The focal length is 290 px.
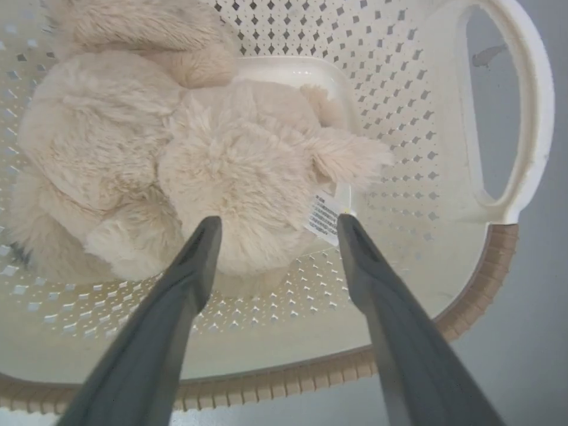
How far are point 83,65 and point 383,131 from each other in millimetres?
202

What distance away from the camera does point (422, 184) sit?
0.181 m

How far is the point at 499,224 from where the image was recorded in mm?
130

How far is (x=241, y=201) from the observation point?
15.7cm

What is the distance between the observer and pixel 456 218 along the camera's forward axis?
153mm

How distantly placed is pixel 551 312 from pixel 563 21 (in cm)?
30.6

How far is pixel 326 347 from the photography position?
0.146 m

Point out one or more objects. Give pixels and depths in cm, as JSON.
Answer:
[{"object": "rigid perforated basket", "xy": [536, 118], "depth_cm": 11.1}, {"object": "perforated plastic laundry basket", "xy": [411, 118], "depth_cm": 18.7}, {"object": "thin tag", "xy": [322, 216], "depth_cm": 18.0}, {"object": "plush laundry", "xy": [220, 160], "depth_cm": 15.6}, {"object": "fluffy plush teddy bear", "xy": [109, 129], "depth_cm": 15.5}]

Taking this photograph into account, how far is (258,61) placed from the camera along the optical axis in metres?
0.253

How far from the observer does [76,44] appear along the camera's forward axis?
17.2cm

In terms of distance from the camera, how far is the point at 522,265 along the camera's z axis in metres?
0.290

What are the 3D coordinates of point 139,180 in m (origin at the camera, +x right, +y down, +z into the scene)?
(-0.084, -0.019, 0.168)

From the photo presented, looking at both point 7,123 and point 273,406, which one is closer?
point 7,123

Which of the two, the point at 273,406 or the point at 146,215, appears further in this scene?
the point at 273,406

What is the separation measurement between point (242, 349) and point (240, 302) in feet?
0.160

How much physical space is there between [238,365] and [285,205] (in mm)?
84

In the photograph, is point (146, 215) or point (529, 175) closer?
point (529, 175)

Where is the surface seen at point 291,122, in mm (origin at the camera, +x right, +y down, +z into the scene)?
(4, -53, 167)
